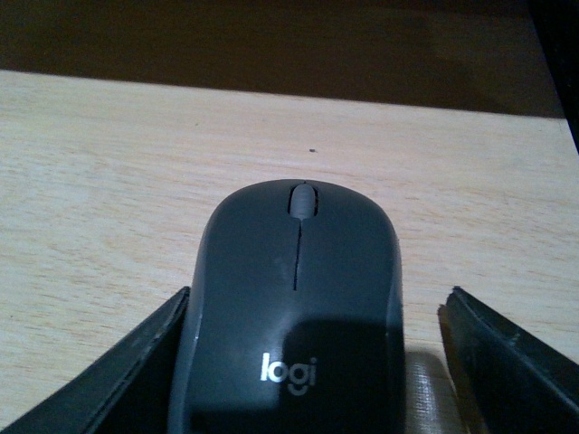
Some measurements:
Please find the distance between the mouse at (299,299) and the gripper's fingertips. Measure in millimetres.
18mm.

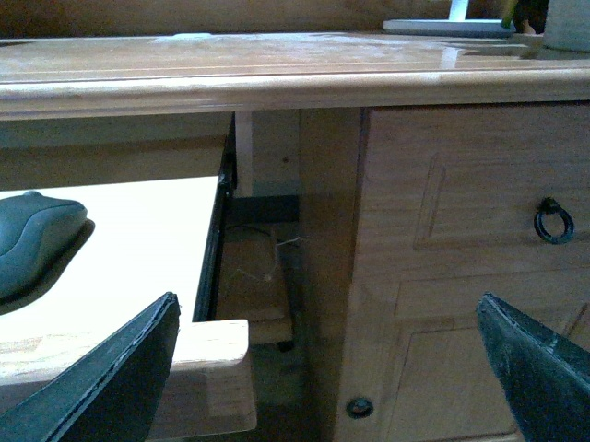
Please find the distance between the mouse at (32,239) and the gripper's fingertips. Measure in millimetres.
176mm.

